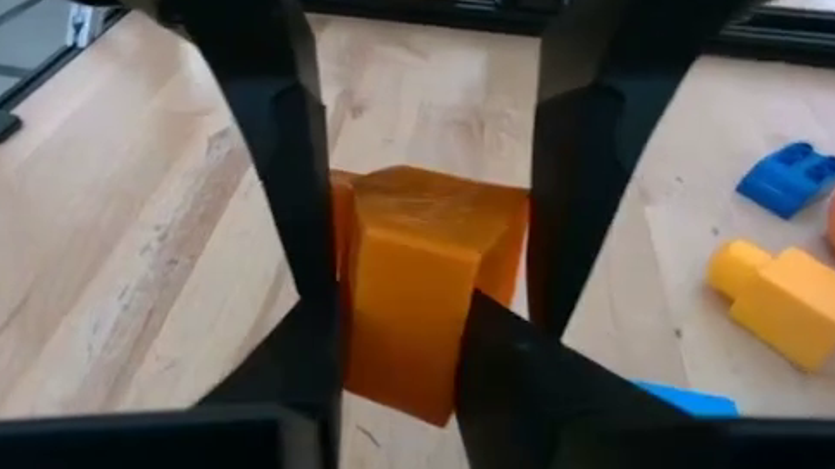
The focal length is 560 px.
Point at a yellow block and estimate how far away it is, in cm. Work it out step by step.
Pixel: (801, 306)
Edges: (756, 335), (813, 257)
Apparent size = sqrt((813 - 756)^2 + (335 - 257)^2) = 97 px
Real size ≈ 4.2 cm
Distance from the camera = focal length * real size / apparent size = 560 * 4.2 / 97 = 24.2 cm
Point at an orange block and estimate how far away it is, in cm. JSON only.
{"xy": [433, 231], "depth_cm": 9.4}
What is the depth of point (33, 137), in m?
0.359
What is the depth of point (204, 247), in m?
0.290
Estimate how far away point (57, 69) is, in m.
0.423
